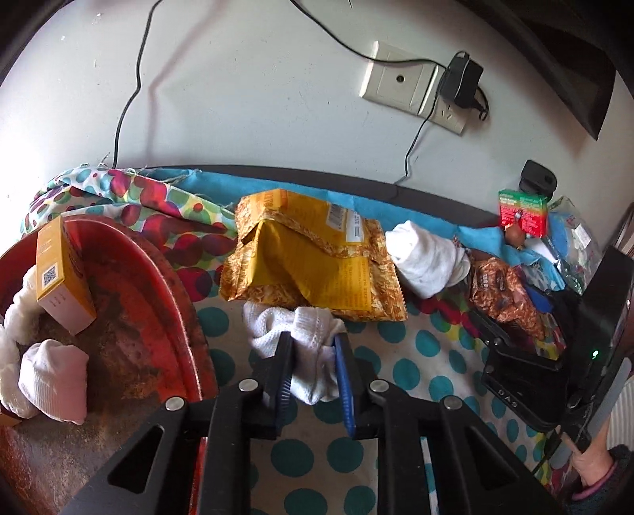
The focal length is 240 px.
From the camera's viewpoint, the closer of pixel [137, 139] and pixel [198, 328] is pixel [198, 328].
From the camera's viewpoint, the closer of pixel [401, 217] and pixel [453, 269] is pixel [453, 269].
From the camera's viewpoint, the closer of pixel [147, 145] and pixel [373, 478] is pixel [373, 478].
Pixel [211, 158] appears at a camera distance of 28.3 centimeters.
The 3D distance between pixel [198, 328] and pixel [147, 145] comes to 29.6 centimeters.
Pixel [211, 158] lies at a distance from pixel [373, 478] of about 37.7 centimeters.
